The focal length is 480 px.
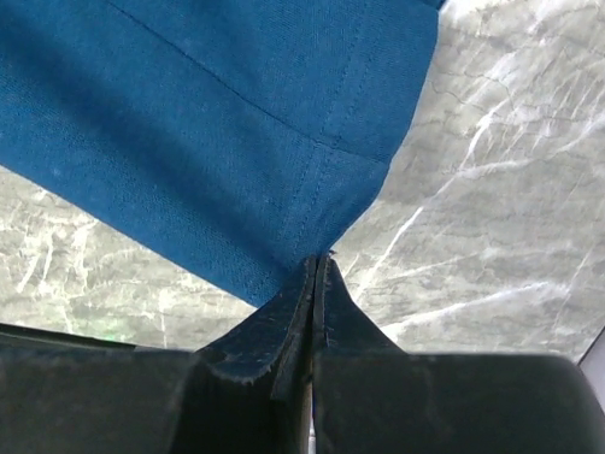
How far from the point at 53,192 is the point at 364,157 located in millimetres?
126

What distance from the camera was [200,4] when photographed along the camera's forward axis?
6.30 inches

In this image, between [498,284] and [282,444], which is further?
[498,284]

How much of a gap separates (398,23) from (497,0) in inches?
1.37

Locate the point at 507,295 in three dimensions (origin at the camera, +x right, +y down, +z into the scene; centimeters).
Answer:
(10.0, 3.4, 22.6)

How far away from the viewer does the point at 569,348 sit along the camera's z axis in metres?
0.245

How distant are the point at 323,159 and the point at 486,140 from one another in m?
0.065

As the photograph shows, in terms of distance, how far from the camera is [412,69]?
16.8 cm

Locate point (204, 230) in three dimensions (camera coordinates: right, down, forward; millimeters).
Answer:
(-41, 1, 202)

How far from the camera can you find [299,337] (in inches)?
3.41

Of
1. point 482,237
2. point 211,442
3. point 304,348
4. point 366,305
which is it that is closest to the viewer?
point 211,442

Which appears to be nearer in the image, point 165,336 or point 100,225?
point 100,225

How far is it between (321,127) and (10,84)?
0.112 metres

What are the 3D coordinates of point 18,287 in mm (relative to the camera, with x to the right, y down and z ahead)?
(-133, 28, 231)

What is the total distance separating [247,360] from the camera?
7.3 cm

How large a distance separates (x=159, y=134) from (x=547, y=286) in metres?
0.189

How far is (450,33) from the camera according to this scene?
16.2cm

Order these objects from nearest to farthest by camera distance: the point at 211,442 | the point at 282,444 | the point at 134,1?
the point at 211,442 → the point at 282,444 → the point at 134,1

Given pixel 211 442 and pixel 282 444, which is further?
pixel 282 444

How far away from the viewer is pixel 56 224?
0.692ft

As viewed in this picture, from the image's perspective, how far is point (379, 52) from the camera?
165mm

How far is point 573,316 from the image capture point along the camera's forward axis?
232 mm

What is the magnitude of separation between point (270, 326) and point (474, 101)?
0.422 ft
